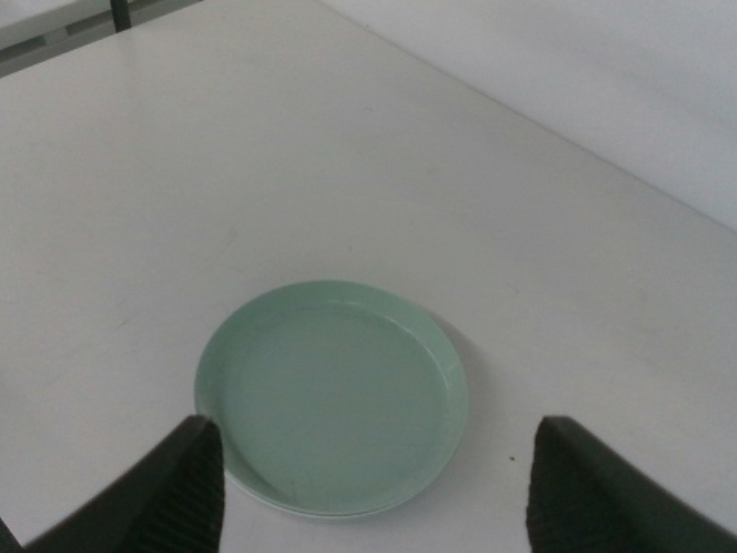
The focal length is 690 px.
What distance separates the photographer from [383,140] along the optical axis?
2.244ft

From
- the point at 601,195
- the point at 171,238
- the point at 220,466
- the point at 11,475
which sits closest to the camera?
the point at 220,466

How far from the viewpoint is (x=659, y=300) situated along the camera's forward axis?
0.568 m

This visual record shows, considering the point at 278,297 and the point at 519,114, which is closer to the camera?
the point at 278,297

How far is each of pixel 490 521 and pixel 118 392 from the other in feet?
0.854

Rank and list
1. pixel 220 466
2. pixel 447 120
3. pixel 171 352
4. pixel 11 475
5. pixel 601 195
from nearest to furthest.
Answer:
pixel 220 466 < pixel 11 475 < pixel 171 352 < pixel 601 195 < pixel 447 120

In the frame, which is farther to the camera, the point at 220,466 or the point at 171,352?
the point at 171,352

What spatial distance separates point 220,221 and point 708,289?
1.334 feet

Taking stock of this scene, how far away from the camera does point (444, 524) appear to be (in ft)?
1.411

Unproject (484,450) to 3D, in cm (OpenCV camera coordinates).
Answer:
(7.7, 11.6, 46.7)

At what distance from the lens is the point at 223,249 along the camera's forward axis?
0.570 meters

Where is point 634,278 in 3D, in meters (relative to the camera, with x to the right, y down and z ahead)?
(0.218, 0.002, 0.582)

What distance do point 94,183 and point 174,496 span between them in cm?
57.9

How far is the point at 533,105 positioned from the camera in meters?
0.739

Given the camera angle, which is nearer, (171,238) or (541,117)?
(171,238)

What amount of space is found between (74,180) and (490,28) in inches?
17.65

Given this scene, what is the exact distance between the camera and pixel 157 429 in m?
0.455

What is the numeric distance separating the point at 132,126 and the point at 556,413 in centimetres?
47.0

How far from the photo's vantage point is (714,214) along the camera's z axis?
2.115ft

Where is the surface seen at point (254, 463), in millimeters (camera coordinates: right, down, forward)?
(-73, 119, 440)

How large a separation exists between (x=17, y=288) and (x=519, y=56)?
53.5 centimetres

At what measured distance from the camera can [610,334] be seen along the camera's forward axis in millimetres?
541

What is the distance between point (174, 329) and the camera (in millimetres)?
512
